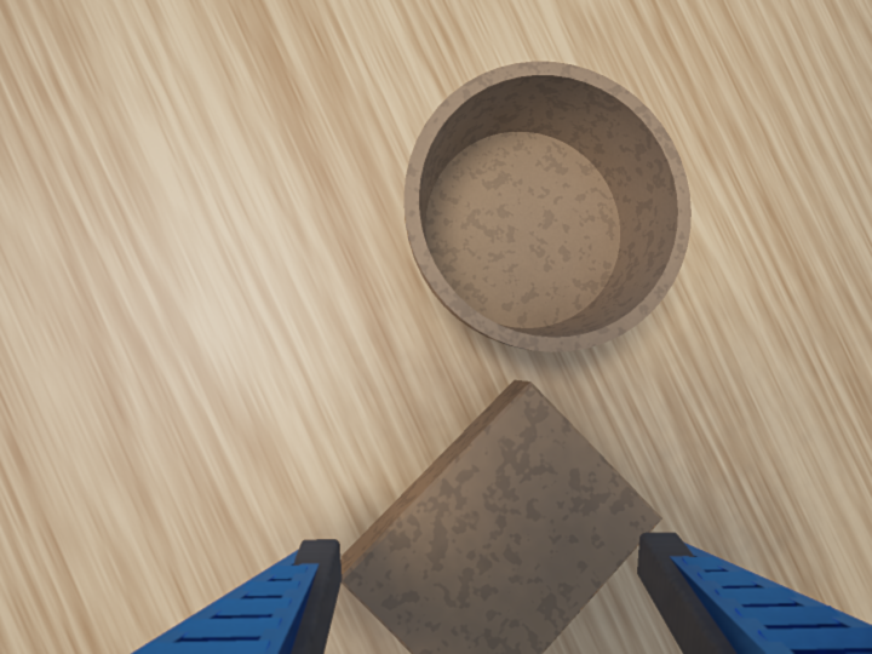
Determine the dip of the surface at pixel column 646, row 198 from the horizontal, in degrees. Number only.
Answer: 80
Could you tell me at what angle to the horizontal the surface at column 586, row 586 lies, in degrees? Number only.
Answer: 0
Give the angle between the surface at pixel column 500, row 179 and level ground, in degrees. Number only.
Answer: 0
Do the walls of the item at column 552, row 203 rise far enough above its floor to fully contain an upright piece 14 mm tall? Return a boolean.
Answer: true
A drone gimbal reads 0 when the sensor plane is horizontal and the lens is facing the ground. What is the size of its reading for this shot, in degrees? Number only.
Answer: 8
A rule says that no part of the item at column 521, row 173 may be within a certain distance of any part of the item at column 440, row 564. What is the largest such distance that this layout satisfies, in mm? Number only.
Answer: 8
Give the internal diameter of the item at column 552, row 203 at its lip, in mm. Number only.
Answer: 59
